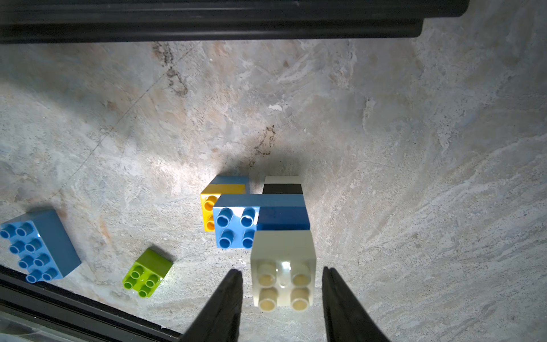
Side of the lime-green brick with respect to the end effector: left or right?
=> left
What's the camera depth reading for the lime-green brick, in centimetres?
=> ~20.0 cm
